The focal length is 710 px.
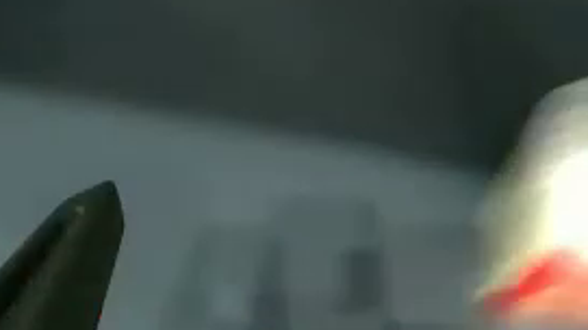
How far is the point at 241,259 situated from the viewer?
280mm

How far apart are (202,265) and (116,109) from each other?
0.080m

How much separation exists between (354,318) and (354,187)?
2.21 inches

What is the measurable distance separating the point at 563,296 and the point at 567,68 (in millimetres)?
137

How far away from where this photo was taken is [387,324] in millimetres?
269

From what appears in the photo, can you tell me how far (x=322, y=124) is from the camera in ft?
1.021

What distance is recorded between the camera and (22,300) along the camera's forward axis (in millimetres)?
97

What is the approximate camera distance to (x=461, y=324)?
0.269m

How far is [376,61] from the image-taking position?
32.8 centimetres

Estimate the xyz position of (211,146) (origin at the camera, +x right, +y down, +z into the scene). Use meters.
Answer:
(-0.033, -0.007, 0.303)

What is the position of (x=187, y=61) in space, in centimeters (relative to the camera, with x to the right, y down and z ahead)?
(-4.5, -4.4, 32.3)

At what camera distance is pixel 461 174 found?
0.991 feet

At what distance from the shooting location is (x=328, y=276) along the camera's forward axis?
0.910ft

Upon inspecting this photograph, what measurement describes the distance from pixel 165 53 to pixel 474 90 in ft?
0.453

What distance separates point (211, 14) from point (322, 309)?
14.7 cm

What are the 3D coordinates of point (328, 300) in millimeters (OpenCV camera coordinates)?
(14, 53, 272)

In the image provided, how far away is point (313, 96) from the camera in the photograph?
0.318 m

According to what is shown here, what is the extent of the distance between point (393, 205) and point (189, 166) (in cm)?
8.5
